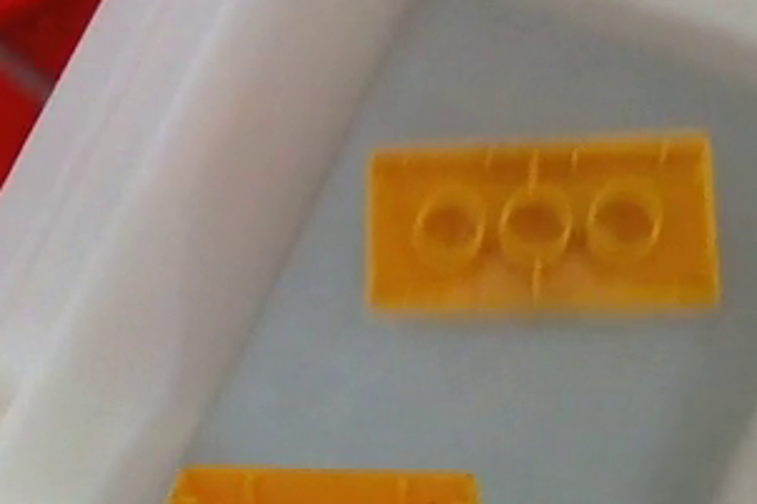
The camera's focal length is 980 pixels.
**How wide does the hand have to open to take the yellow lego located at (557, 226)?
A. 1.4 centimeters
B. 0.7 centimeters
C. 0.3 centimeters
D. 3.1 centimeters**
D

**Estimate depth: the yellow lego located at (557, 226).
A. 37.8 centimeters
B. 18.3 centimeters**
B

